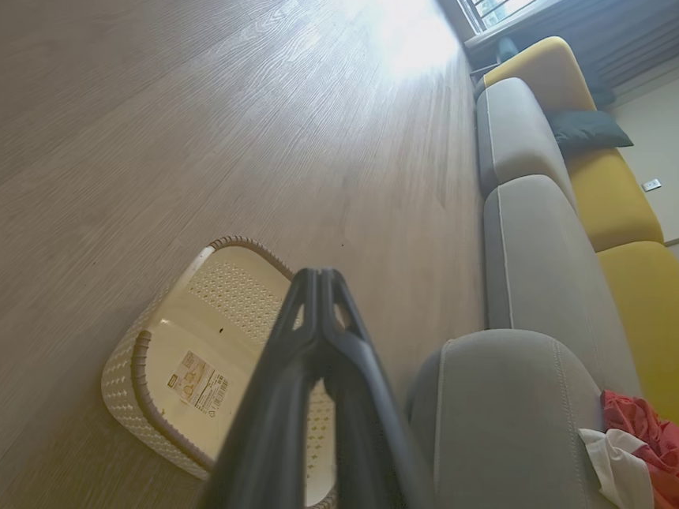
### How much does the printed label at [196, 380] measure along its longest side in centimetres? No need to be exact. Write numbers in words.
Eight centimetres.

